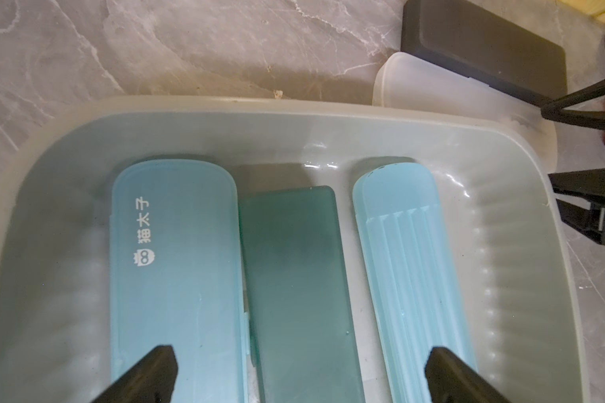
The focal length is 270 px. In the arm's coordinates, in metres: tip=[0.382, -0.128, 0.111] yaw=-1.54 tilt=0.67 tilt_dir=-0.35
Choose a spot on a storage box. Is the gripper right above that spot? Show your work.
Storage box: pixel (49, 145)
Where the gripper would land: (260, 313)
Gap right in the image: about -0.104 m
Gap up in the image: about 0.081 m
Image right, in the arm's axes = (cos(yaw), sin(yaw)) = (cos(-1.54), sin(-1.54)) = (0.031, -1.000)
Image up, in the arm's axes = (-sin(yaw), cos(yaw)) = (1.000, 0.031)
Move = gap right * image right + gap up * image up = -0.104 * (0.031, -1.000) + 0.081 * (1.000, 0.031) = (0.078, 0.107) m
New position = tip + move = (0.382, -0.128) + (0.078, 0.107) = (0.460, -0.021) m
Length of the move = sqrt(0.078^2 + 0.107^2) = 0.132 m
Lined up (within 0.02 m)? 0.132 >= 0.02, so no
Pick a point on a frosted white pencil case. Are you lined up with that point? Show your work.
Frosted white pencil case: pixel (420, 84)
Where the gripper would land: (260, 313)
Gap right in the image: about 0.164 m
Gap up in the image: about 0.196 m
Image right, in the arm's axes = (cos(yaw), sin(yaw)) = (cos(-1.54), sin(-1.54)) = (0.031, -1.000)
Image up, in the arm's axes = (-sin(yaw), cos(yaw)) = (1.000, 0.031)
Move = gap right * image right + gap up * image up = 0.164 * (0.031, -1.000) + 0.196 * (1.000, 0.031) = (0.201, -0.158) m
New position = tip + move = (0.382, -0.128) + (0.201, -0.158) = (0.583, -0.286) m
Length of the move = sqrt(0.201^2 + (-0.158)^2) = 0.256 m
Lined up (within 0.02 m)? 0.256 >= 0.02, so no
